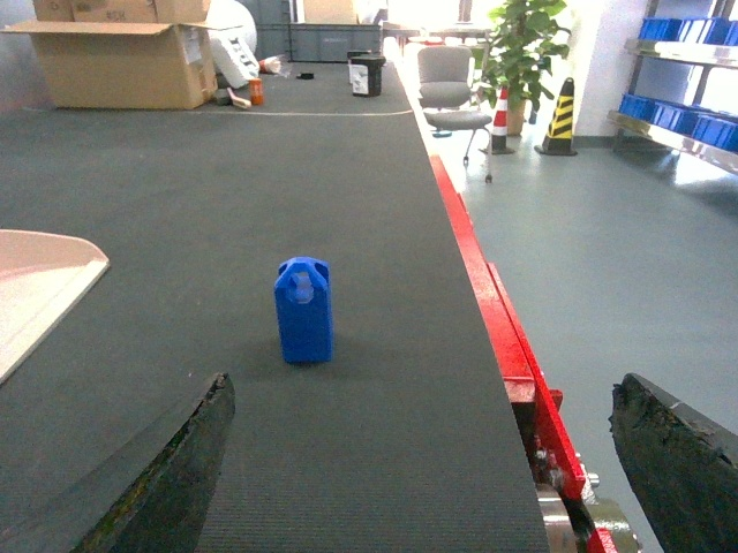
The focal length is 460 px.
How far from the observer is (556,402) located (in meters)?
0.430

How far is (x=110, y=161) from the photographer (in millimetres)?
984

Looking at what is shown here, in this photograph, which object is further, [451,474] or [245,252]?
[245,252]

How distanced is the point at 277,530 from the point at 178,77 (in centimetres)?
149.0

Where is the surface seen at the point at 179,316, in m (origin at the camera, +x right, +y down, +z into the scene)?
(-0.210, 0.034, 0.488)

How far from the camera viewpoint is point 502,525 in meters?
0.297

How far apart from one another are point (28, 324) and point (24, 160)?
2.390ft

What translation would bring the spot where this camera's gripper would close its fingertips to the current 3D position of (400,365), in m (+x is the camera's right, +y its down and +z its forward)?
(0.012, 0.051, 0.322)

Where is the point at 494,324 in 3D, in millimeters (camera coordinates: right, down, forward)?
(122, 42, 487)

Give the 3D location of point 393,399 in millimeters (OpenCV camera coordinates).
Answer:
(13, 96, 387)

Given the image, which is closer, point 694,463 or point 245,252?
point 694,463

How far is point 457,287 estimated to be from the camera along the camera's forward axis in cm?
54.5

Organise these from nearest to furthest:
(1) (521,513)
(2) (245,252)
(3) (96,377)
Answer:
1. (1) (521,513)
2. (3) (96,377)
3. (2) (245,252)

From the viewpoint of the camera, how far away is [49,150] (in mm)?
1056

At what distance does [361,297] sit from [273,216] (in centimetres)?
28.9

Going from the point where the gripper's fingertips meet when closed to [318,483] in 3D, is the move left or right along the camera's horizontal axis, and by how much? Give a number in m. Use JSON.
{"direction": "left", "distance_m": 0.050}

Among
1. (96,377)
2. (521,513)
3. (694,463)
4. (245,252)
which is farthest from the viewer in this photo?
(245,252)

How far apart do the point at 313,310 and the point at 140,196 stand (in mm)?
580

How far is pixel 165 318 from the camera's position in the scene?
1.585 feet

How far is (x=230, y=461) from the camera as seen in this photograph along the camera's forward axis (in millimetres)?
334

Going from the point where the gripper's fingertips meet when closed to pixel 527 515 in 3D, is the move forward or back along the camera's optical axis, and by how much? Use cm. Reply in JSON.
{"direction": "forward", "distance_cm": 20.2}

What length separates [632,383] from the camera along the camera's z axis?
12.0 cm

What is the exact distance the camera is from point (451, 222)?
28.42 inches

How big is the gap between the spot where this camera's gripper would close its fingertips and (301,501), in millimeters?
249

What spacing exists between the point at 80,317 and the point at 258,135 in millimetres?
826

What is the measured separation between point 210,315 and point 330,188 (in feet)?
1.428

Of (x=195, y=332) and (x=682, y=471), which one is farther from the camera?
(x=195, y=332)
